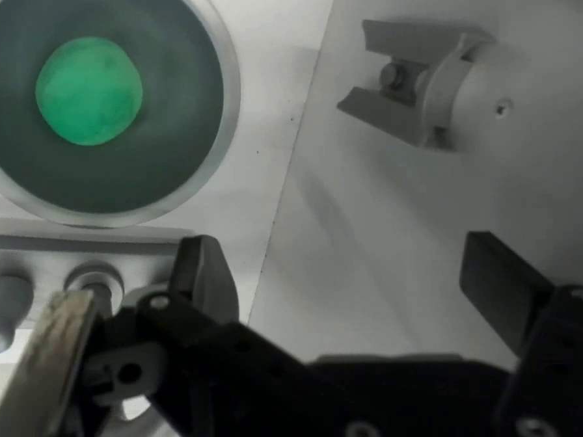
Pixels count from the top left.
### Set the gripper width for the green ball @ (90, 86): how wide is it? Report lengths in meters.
Close to 0.063 m.

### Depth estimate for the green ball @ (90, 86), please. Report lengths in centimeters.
I'd say 28.1 cm.

